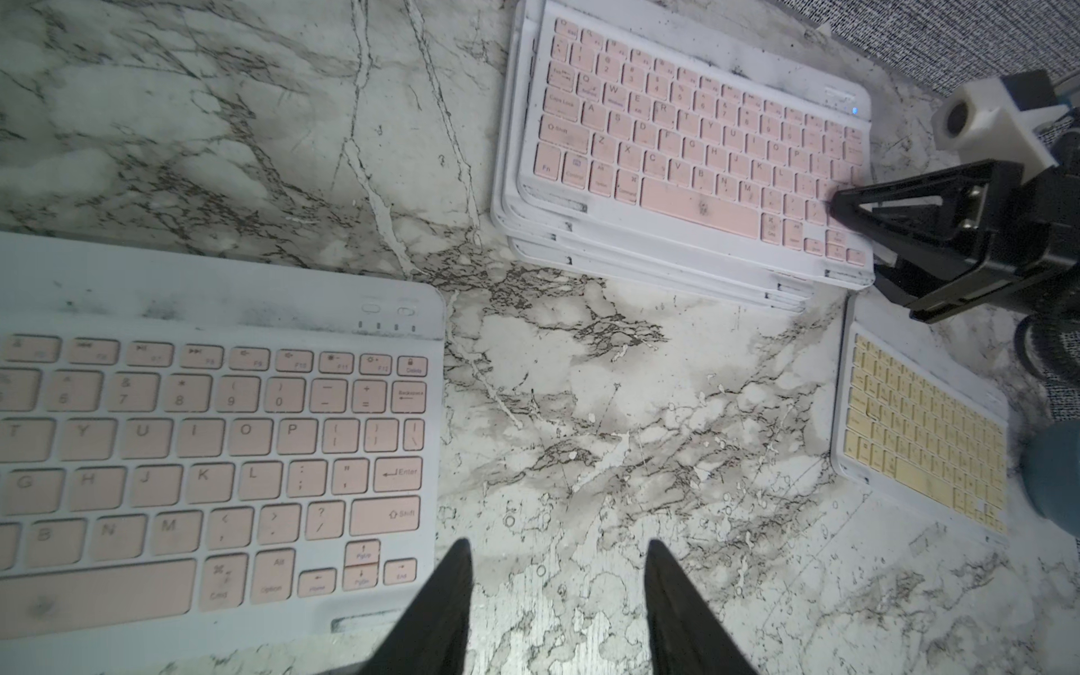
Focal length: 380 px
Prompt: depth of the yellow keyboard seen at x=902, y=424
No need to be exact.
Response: It's 13 in away.

